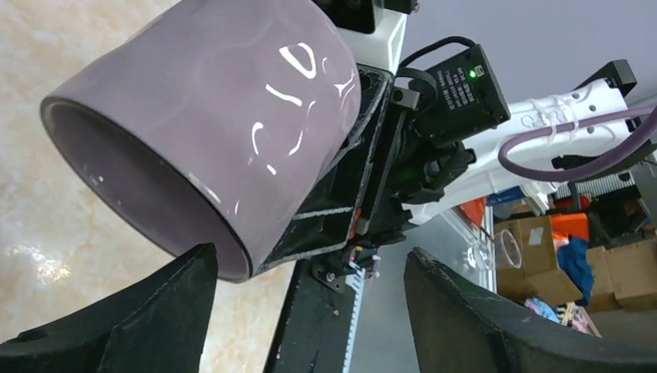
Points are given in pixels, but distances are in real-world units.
The vector from the point at x=357, y=51 to the point at x=422, y=365 has a length of 18.1 centimetres.
Measured in 3D, the distance from the point at x=219, y=78 to the point at x=574, y=11 is 73.7 centimetres.
The z-distance from the camera to the point at x=216, y=169 is 11.7 centimetres.
Between the point at x=345, y=215 and the point at x=219, y=78, the one that lies farther from the camera is the point at x=345, y=215.
The distance between the lens and the point at x=357, y=51 is 25.2 centimetres.
The segment joining the point at x=345, y=215 and the point at x=216, y=169 has a length of 13.5 centimetres.
